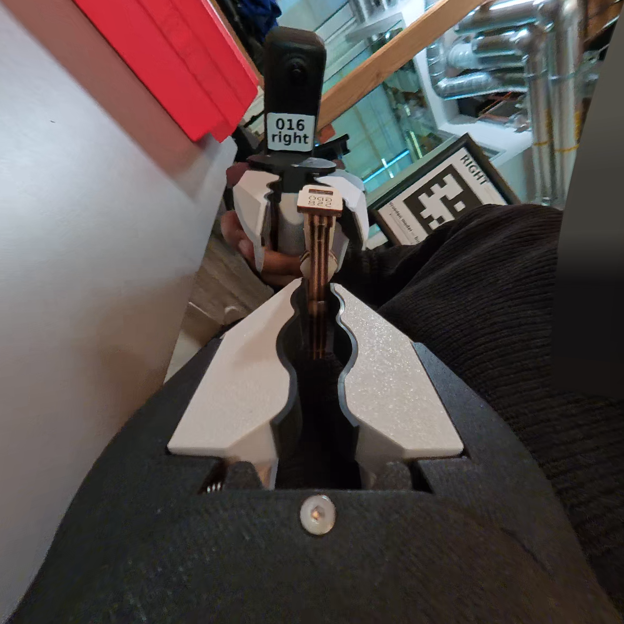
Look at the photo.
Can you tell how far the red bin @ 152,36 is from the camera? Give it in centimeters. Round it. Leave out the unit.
31
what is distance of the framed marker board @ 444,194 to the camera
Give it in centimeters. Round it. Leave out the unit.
76
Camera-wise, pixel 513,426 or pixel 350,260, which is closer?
pixel 513,426
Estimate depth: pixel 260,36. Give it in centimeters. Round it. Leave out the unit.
133
